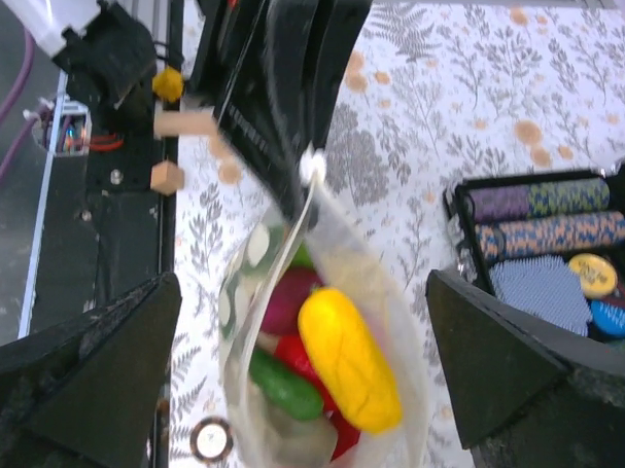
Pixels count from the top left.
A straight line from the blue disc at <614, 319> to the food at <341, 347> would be 364 mm long.
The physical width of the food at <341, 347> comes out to 46 mm.
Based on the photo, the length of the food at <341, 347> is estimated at 105 mm.
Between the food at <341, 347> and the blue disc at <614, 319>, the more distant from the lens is the blue disc.
